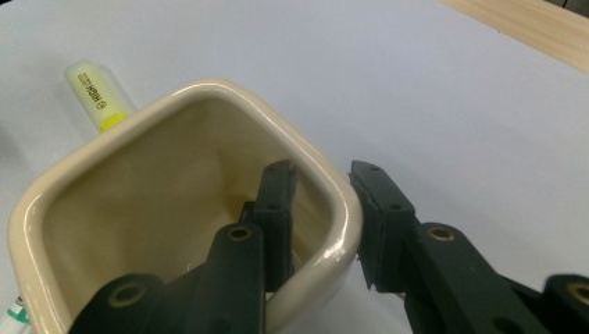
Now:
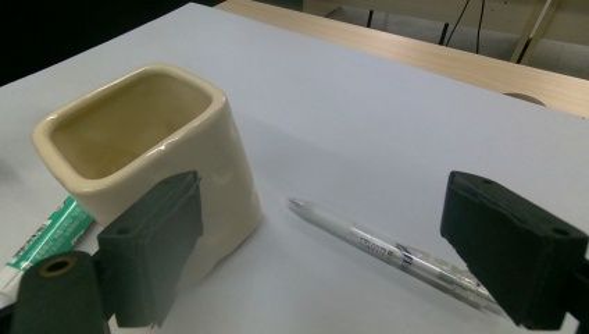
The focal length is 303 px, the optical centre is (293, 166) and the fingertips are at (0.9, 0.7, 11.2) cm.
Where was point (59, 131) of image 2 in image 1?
[57, 203]
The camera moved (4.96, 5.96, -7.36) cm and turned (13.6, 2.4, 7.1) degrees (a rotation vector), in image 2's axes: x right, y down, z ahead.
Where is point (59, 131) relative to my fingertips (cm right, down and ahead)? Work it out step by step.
Same point in image 1: (57, 203)
Lens distortion: small
With the camera's turn undone = (57, 203) rotated by (-13.6, -2.4, -7.1) degrees = (29, 316)
Disparity in y = 316 - 131 = 185 px
Pixels from centre = 316 - 166 = 150 px
Depth = (focal length · move down - pixels from centre · move ahead) / disparity = (303 · 5.96 - 150 · (-7.36)) / 185 = (1805.88 - (-1104)) / 185 = 2909.88 / 185 = 15.7 cm
Right of the camera ≈ -12.3 cm
Down from the camera ≈ -1.8 cm
From the fingertips = (right, down, depth) - fingertips = (-12.3, -1.8, 15.7) - (0.9, 0.7, 11.2) = (-13.2, -2.5, 4.5) cm
Would closing now pinch that exact spot? no
